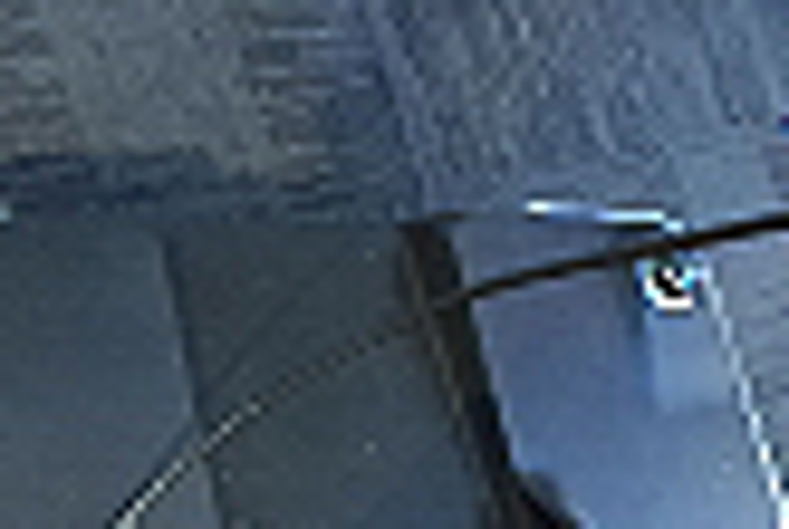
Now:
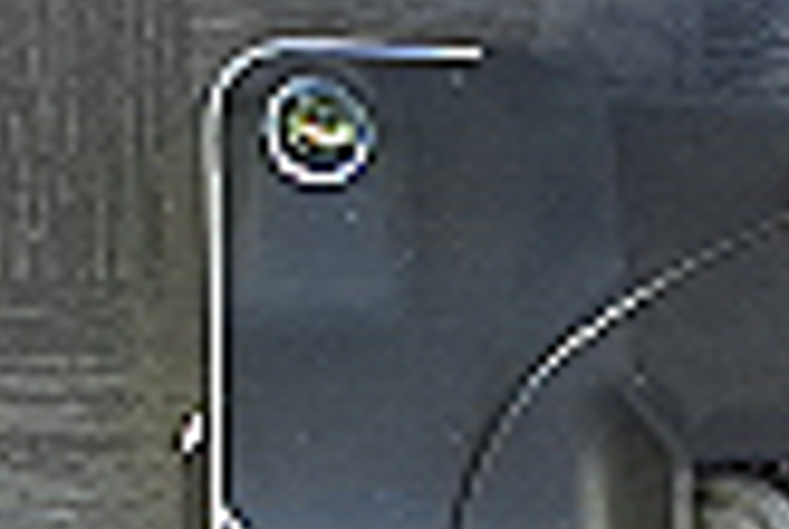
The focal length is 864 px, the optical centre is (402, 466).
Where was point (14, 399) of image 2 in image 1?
out of view
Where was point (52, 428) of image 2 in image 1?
out of view
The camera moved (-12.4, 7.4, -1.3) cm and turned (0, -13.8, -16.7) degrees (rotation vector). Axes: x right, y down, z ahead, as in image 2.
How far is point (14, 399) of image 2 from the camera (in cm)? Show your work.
Match in image 1: out of view, so can't triangulate
Depth ≈ 64.3 cm
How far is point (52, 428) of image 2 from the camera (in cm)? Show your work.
Match in image 1: out of view, so can't triangulate
Depth ≈ 65.0 cm
